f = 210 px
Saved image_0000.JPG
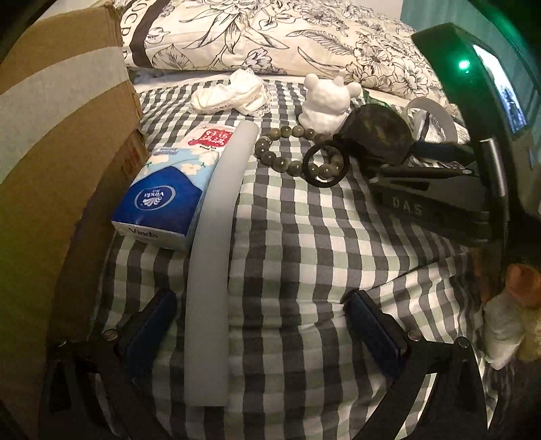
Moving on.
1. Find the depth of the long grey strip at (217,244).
0.110 meters
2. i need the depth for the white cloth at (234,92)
0.186 meters
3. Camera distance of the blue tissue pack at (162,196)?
0.110 meters
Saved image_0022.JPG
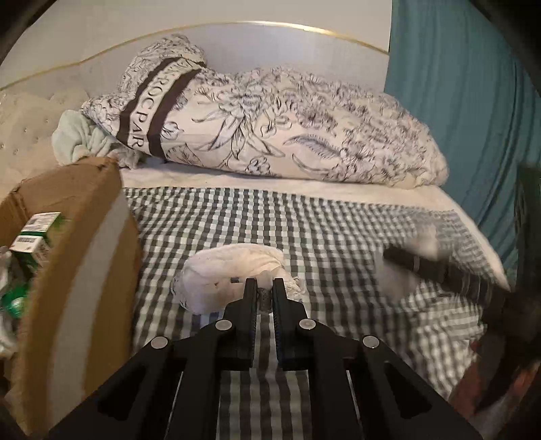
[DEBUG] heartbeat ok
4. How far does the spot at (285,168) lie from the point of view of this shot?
0.435 meters
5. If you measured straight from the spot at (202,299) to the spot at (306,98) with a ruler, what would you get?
0.533 meters
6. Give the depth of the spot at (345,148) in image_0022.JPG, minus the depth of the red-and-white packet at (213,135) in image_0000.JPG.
0.255 meters
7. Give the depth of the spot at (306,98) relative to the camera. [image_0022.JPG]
0.455 meters
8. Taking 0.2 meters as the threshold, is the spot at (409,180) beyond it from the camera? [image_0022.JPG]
Yes
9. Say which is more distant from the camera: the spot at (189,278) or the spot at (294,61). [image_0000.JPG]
The spot at (294,61)
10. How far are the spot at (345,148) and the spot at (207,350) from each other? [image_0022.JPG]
0.487 meters
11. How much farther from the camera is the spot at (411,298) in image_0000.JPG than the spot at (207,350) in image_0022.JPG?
0.036 meters
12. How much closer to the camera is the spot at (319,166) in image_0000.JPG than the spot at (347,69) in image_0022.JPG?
0.662 meters
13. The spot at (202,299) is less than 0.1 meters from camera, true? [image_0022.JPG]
No
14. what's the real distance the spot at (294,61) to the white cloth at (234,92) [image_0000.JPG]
0.206 meters
